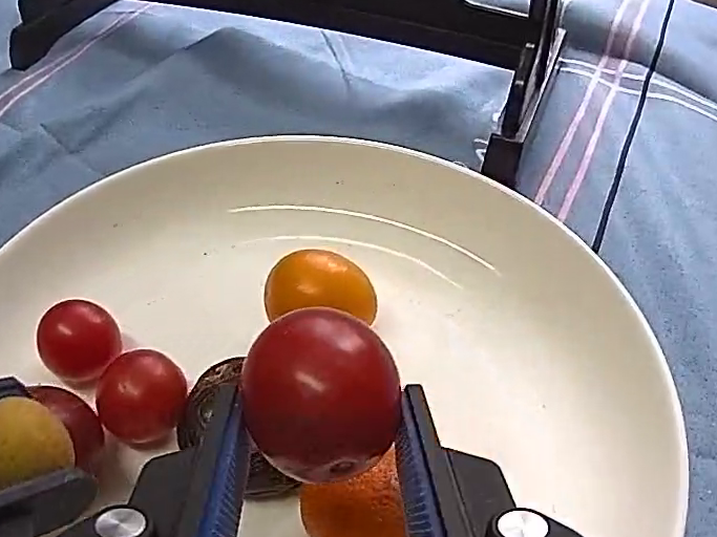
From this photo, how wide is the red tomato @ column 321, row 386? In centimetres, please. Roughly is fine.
about 3 cm

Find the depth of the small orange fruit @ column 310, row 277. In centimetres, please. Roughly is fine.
about 22 cm

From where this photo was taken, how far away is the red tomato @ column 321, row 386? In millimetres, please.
about 105 mm

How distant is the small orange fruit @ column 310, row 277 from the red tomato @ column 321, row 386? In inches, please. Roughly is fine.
about 4 in

